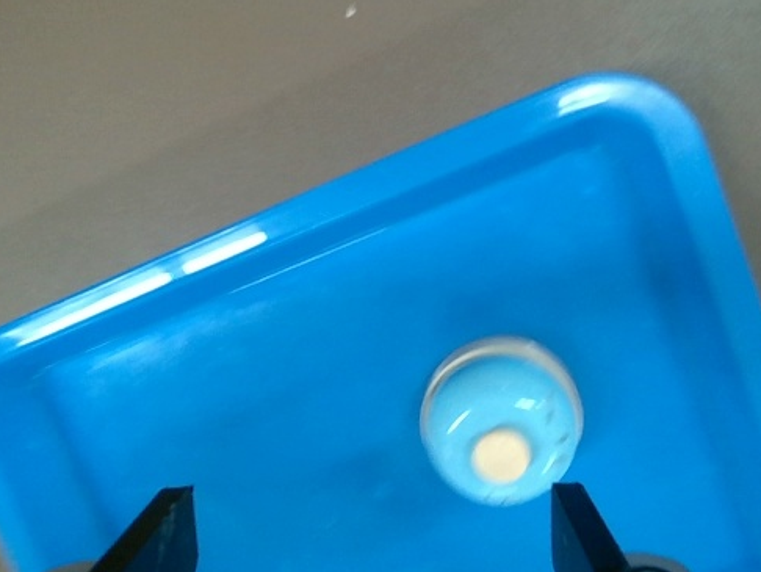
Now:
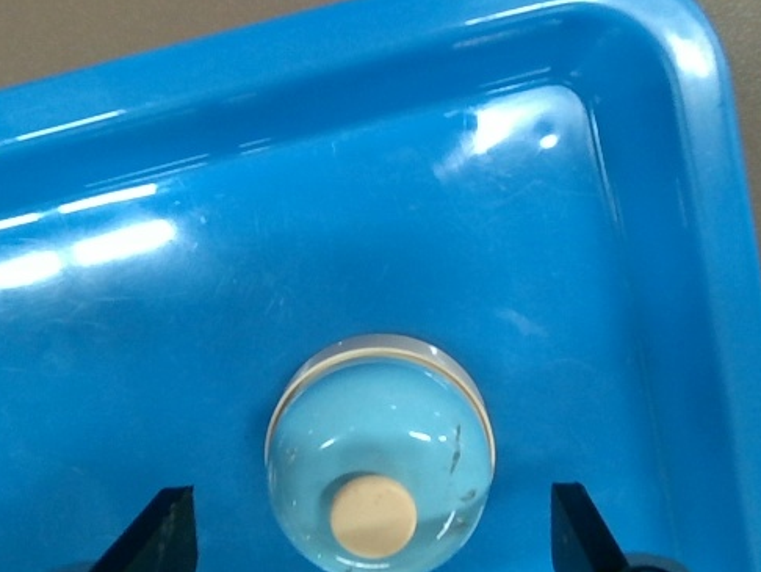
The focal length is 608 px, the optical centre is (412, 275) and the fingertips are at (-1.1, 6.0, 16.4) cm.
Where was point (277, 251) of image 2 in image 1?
[407, 293]
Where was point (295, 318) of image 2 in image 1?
[425, 337]
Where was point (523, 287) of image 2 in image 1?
[584, 287]
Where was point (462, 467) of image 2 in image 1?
[556, 420]
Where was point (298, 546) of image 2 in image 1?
[453, 485]
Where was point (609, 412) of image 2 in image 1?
[662, 366]
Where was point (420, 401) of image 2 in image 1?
[521, 380]
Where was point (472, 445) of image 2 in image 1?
[561, 404]
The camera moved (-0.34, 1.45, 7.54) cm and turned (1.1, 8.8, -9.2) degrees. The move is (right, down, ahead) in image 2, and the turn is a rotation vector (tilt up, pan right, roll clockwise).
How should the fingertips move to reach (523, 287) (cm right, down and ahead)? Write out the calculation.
In image 1: (584, 287)
Lens distortion: small
Corrected for the turn = (584, 287) rotated by (-1.1, -8.8, 9.2) degrees = (482, 317)
Parallax in x = 482 - 523 = -41 px
Pixels from centre = 482 - 412 = 70 px
Depth = (focal length · move right - pixels from centre · move ahead) / parallax = (608 · (-0.34) - 70 · 7.54) / (-41) = (-206.72 - 527.8) / (-41) = -734.52 / (-41) = 17.9 cm
Right of the camera = (x - centre x) · depth / focal length = (523 - 412) · 17.9 / 608 = 3.3 cm
Down from the camera = (y - centre y) · depth / focal length = (287 - 275) · 17.9 / 608 = 0.4 cm
From the fingertips = (right, down, depth) - fingertips = (3.3, 0.4, 17.9) - (-1.1, 6.0, 16.4) = (4.4, -5.6, 1.5) cm
Would closing now pinch that exact spot? no
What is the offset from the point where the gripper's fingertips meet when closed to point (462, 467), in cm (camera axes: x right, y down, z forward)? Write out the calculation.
In image 1: (556, 420)
Lens distortion: small
Corrected for the turn = (556, 420) rotated by (-1.1, -8.8, 9.2) degrees = (436, 443)
Parallax in x = 436 - 462 = -26 px
Pixels from centre = 436 - 412 = 24 px
Depth = (focal length · move right - pixels from centre · move ahead) / parallax = (608 · (-0.34) - 24 · 7.54) / (-26) = (-206.72 - 180.96) / (-26) = -387.68 / (-26) = 14.9 cm
Right of the camera = (x - centre x) · depth / focal length = (462 - 412) · 14.9 / 608 = 1.2 cm
Down from the camera = (y - centre y) · depth / focal length = (467 - 275) · 14.9 / 608 = 4.7 cm
From the fingertips = (right, down, depth) - fingertips = (1.2, 4.7, 14.9) - (-1.1, 6.0, 16.4) = (2.3, -1.3, -1.5) cm
Would closing now pinch that exact spot? maybe
